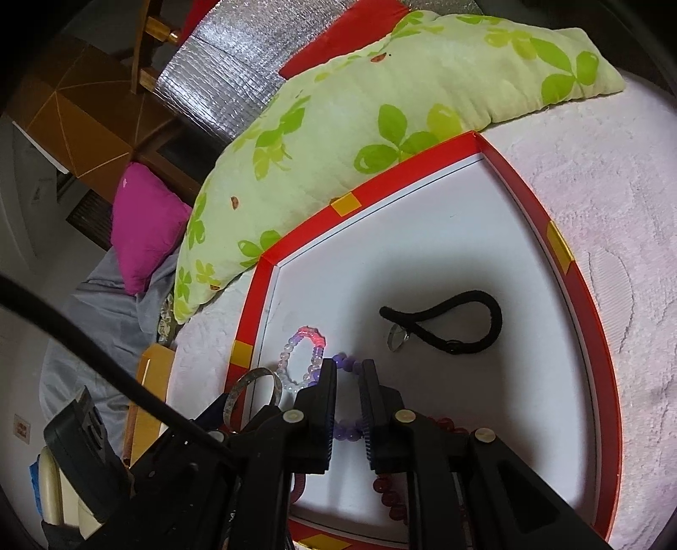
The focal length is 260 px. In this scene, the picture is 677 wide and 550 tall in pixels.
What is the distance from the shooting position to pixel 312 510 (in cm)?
12.9

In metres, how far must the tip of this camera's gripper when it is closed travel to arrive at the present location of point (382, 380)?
0.03

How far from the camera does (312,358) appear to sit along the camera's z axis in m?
0.20

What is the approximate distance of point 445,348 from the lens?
13.0 cm

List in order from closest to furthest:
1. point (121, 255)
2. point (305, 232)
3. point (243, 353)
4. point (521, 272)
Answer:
point (521, 272) < point (243, 353) < point (305, 232) < point (121, 255)

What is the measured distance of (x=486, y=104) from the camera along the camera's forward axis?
6.60 inches

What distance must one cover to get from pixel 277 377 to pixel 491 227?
20.0 centimetres

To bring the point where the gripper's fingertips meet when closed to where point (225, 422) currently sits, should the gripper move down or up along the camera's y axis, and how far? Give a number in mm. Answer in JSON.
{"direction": "down", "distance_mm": 71}

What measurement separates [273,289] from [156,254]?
2.079 feet

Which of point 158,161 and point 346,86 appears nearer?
point 346,86

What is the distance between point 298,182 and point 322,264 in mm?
104

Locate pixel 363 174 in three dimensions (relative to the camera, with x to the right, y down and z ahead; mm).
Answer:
(21, -129, 249)

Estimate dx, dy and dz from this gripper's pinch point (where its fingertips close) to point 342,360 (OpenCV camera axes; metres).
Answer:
(-0.001, 0.005, 0.043)

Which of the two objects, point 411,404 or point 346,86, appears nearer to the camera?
point 411,404

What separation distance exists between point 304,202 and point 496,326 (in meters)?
0.24

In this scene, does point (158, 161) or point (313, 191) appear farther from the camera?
point (158, 161)

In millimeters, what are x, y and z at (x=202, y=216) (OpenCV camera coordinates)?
(-238, -138, 378)

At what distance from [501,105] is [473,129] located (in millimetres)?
42

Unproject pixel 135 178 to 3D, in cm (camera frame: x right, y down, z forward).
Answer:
(-67.8, -39.1, 57.6)

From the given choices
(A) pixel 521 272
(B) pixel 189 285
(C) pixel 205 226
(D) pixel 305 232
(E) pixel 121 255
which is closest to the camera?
(A) pixel 521 272

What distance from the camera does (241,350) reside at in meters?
0.24

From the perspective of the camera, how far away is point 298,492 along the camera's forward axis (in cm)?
14.1

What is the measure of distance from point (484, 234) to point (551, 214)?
5.3 centimetres

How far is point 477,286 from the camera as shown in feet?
0.45

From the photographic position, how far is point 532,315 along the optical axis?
0.11m

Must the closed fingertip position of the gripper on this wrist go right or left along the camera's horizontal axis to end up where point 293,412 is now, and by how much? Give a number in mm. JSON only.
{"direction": "left", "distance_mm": 18}

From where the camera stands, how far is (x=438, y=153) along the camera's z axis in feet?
0.60
